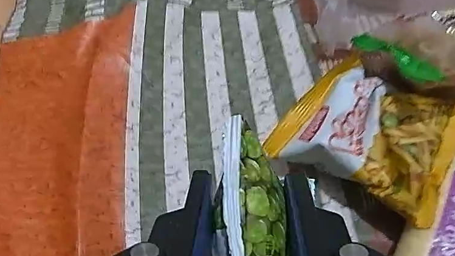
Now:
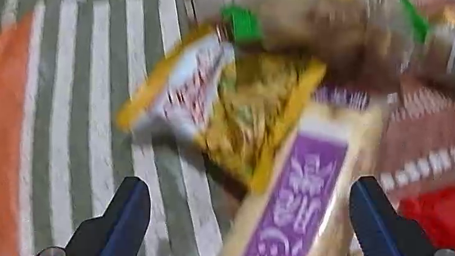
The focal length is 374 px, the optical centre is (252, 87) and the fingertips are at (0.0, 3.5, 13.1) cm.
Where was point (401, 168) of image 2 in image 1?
out of view
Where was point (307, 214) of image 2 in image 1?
out of view
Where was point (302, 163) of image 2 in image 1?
out of view
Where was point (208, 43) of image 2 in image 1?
[358, 76]
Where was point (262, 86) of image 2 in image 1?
[422, 124]
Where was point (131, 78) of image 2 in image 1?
[254, 99]
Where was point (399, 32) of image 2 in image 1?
out of view
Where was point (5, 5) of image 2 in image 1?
out of view
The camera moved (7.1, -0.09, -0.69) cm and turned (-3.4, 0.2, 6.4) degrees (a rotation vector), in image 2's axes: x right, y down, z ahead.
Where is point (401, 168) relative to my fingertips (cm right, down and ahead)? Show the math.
Same point in image 1: out of view, so can't triangulate
Depth ≈ 15.7 cm
Right of the camera ≈ 6.7 cm
Down from the camera ≈ 3.7 cm
From the fingertips = (right, down, depth) − fingertips = (6.7, 3.7, 15.7) − (0.0, 3.5, 13.1) = (6.7, 0.2, 2.6) cm
Between the fingers? no
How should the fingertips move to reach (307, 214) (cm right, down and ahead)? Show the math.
Same point in image 1: out of view, so can't triangulate
Depth ≈ 12.9 cm
Right of the camera ≈ 2.0 cm
Down from the camera ≈ 4.6 cm
From the fingertips = (right, down, depth) − fingertips = (2.0, 4.6, 12.9) − (0.0, 3.5, 13.1) = (2.0, 1.1, -0.2) cm
Between the fingers? maybe
